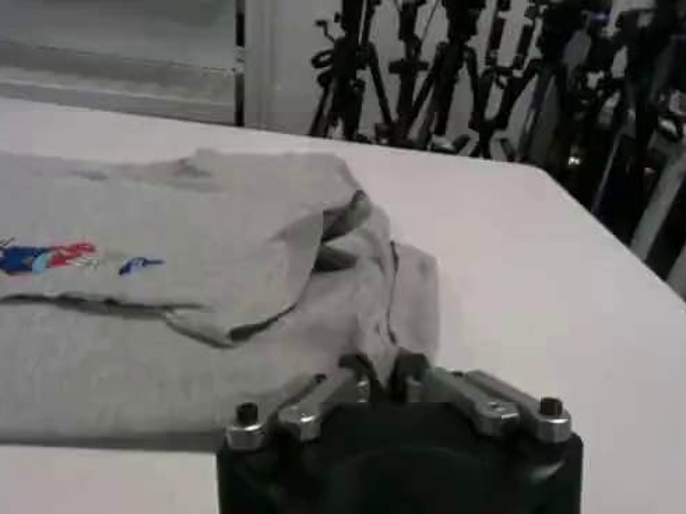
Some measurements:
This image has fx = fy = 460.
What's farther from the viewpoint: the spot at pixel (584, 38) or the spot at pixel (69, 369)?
For the spot at pixel (584, 38) versus the spot at pixel (69, 369), the deeper object is the spot at pixel (584, 38).

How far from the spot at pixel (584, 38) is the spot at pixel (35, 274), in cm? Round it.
The distance from the spot at pixel (35, 274) to the spot at pixel (584, 38) is 124 cm.

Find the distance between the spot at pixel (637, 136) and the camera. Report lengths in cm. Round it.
The spot at pixel (637, 136) appears at a camera distance of 117 cm.

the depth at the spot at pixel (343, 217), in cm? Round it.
The range from the camera to the spot at pixel (343, 217) is 36 cm.

